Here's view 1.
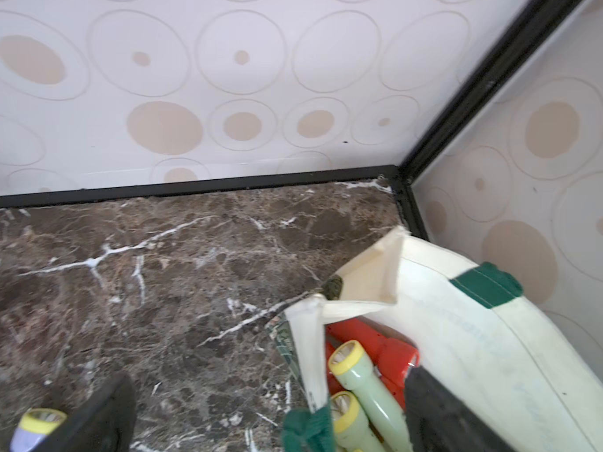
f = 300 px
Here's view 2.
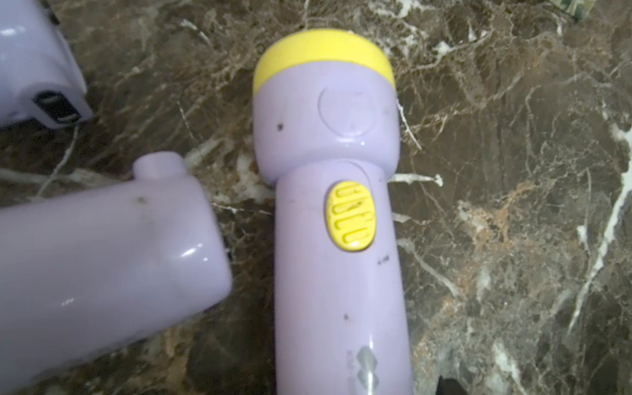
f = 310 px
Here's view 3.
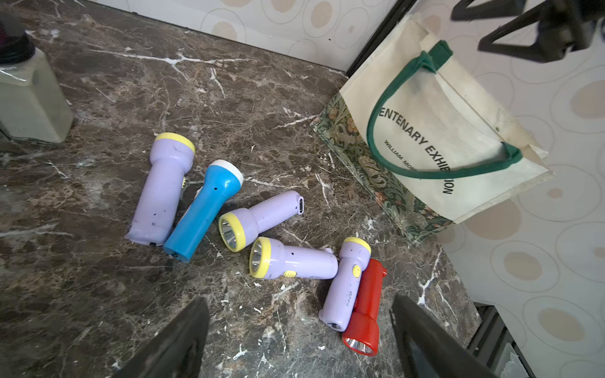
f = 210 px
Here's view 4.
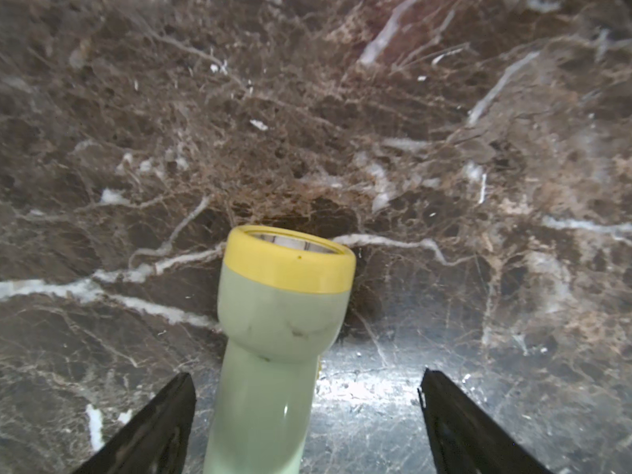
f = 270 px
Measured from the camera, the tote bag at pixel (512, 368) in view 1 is 11.2 inches away.
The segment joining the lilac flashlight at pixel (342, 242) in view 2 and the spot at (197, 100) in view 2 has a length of 3.2 inches.
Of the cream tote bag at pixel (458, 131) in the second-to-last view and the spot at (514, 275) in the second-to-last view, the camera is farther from the spot at (514, 275) in the second-to-last view.
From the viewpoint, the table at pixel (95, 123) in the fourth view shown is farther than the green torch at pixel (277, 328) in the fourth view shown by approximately 1.1 inches.
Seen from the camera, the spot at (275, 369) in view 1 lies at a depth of 16.0 inches.
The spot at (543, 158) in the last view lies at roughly 4.9 inches from the camera.
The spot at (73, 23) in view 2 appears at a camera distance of 4.9 inches.
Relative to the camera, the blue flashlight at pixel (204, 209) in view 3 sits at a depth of 9.5 inches.
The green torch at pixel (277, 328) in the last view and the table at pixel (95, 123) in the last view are 4.3 inches apart.
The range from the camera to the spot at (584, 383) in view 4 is 5.3 inches.
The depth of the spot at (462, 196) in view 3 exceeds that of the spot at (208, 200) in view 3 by 4.1 inches.
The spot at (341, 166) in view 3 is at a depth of 18.1 inches.
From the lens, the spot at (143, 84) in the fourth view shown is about 4.2 inches away.
